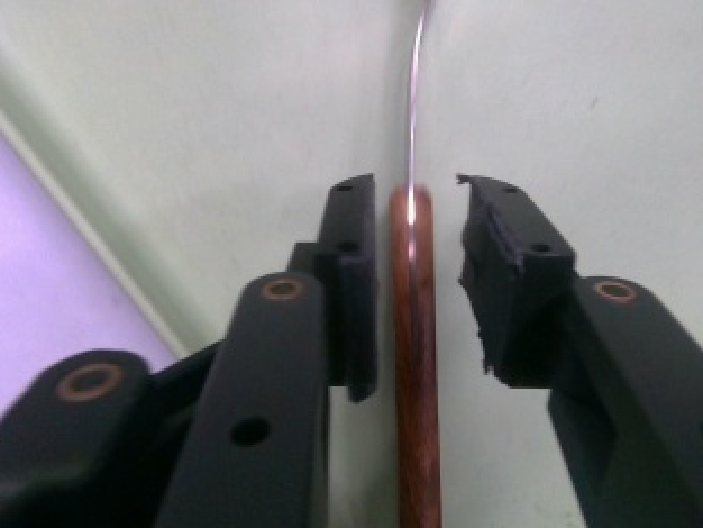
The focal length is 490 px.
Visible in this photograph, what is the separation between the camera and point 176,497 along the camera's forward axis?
4.5cm

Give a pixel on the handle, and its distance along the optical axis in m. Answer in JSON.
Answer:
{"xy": [414, 356], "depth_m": 0.114}

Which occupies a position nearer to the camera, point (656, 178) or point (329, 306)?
point (329, 306)

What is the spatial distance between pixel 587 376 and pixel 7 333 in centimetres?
12.3

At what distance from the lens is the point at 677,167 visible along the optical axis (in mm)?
141

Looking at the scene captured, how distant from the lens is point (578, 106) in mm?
137

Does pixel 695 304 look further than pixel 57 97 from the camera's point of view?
Yes

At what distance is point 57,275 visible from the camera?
119 mm

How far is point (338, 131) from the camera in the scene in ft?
0.415

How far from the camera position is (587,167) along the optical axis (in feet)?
0.448

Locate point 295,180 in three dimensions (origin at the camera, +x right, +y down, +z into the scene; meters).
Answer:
(-0.014, -0.021, 0.124)

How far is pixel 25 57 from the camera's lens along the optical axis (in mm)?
116

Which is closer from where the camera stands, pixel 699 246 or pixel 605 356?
pixel 605 356

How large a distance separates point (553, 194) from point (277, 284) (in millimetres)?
93

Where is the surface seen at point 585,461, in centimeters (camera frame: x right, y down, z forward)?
(3.5, 3.0, 7.0)

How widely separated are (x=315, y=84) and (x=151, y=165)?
0.045 metres

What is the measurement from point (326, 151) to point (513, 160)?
0.171 ft

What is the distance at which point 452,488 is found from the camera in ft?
0.418
